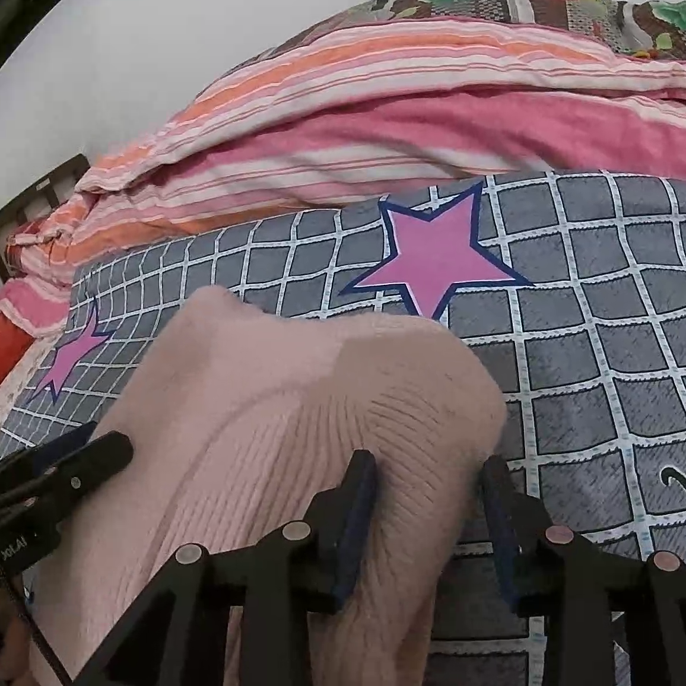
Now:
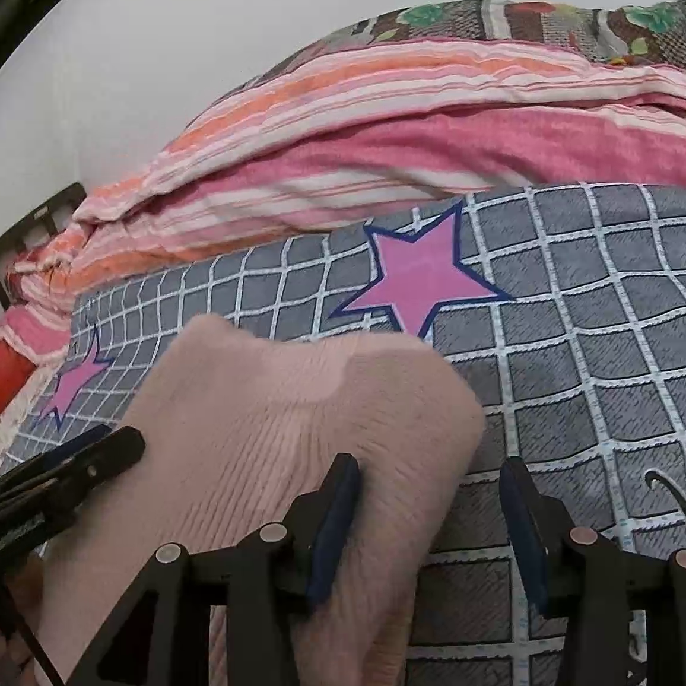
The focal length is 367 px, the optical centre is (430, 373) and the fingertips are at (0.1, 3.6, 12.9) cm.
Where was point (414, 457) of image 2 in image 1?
[434, 448]
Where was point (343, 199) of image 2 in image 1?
[358, 174]
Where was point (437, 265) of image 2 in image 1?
[453, 246]
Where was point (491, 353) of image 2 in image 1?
[508, 339]
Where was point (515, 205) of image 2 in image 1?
[536, 189]
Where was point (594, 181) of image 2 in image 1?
[617, 171]
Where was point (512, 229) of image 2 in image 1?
[532, 213]
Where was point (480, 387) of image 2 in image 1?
[498, 373]
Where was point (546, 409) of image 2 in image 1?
[564, 399]
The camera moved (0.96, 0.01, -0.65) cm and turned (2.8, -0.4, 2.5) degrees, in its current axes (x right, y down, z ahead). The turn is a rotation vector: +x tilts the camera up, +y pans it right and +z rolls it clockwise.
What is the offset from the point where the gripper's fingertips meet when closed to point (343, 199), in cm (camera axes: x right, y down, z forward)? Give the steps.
Same point in image 1: (358, 174)
Lens distortion: large, but it has little effect on this depth
Corrected for the turn = (358, 174) rotated by (-2.8, 0.4, -2.5) degrees = (354, 200)
Parallax in x = 354 - 343 = 11 px
Pixels from centre = 354 - 430 = -76 px
Depth = (focal length × move right - pixels from centre × move ahead) / parallax = (367 × 0.96 - (-76) × (-0.65)) / 11 = (352.32 - 49.4) / 11 = 302.92 / 11 = 27.5 cm
Right of the camera ≈ -7.2 cm
Down from the camera ≈ -14.4 cm
Offset = (right, down, depth) - fingertips = (-7.2, -14.4, 27.5) - (0.1, 3.6, 12.9) = (-7.3, -18.0, 14.6) cm
If I closed now, would that point be between the fingertips? no
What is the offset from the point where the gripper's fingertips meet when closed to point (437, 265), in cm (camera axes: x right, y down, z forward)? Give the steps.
Same point in image 1: (453, 246)
Lens distortion: too large to triangulate
Estimated depth ≈ 25.5 cm
Right of the camera ≈ 0.4 cm
Down from the camera ≈ -7.7 cm
Offset = (right, down, depth) - fingertips = (0.4, -7.7, 25.5) - (0.1, 3.6, 12.9) = (0.3, -11.3, 12.6) cm
If I closed now, would that point be between the fingertips? no
